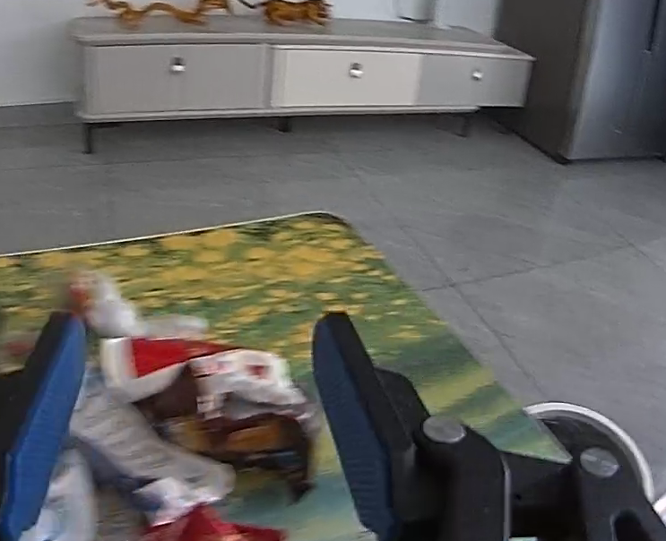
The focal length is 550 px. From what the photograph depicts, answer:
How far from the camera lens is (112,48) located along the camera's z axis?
58.53 inches

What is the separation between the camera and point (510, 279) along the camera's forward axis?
4.738ft

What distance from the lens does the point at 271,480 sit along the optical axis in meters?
0.35

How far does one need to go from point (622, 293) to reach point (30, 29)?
2.12m

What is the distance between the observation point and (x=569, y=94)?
2045 millimetres

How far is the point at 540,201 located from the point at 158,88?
1374 mm

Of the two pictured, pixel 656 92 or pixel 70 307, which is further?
pixel 656 92

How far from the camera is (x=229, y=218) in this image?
4.855 feet

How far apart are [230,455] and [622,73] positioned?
7.593 ft

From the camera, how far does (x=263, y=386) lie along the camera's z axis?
360 millimetres

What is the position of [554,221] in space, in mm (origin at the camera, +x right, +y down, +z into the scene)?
(759, -136, 1765)

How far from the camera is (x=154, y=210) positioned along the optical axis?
1449 millimetres

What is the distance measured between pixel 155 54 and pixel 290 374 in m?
1.45

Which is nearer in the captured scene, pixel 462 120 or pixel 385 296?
pixel 385 296

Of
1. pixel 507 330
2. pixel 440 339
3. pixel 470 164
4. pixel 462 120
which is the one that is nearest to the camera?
pixel 440 339

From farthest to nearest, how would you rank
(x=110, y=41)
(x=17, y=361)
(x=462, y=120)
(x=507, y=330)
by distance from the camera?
(x=462, y=120) > (x=110, y=41) > (x=507, y=330) > (x=17, y=361)

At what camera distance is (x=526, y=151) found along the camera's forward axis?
2.24 meters

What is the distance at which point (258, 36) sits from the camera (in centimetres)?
167.3

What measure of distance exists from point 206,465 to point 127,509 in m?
0.06

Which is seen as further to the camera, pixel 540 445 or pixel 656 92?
pixel 656 92

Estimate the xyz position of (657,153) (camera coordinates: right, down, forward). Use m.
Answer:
(1.677, -0.489, 2.397)

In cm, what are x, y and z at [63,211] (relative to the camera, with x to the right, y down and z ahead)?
(-73.3, -14.9, 137.2)
